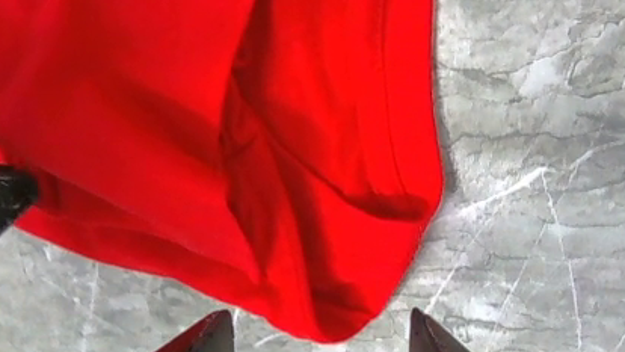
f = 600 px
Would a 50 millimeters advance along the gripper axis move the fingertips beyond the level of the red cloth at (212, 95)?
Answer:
no
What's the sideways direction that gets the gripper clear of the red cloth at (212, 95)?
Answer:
right
